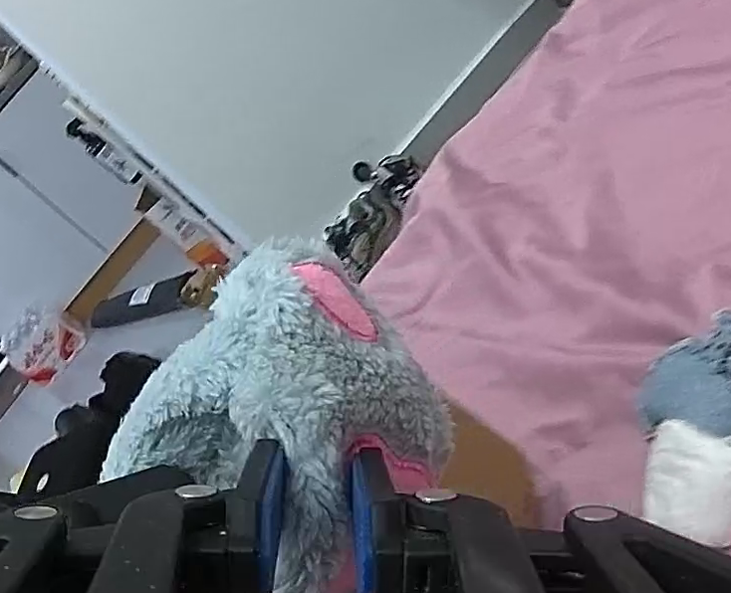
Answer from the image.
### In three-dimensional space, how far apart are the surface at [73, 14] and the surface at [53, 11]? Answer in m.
0.04 meters

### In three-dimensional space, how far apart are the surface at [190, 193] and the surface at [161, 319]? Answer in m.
0.71 meters

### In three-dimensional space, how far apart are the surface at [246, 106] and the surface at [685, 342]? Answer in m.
1.21 meters

